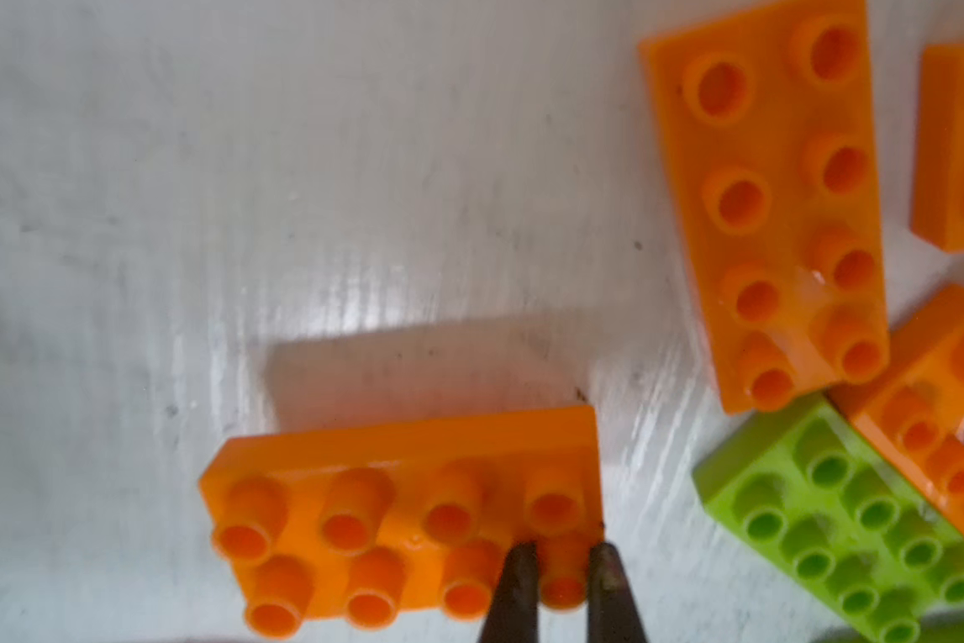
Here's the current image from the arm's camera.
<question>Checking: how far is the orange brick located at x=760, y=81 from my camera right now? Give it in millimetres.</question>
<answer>86</answer>
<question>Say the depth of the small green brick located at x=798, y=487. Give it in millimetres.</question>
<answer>114</answer>
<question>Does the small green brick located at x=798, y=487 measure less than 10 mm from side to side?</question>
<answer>No</answer>
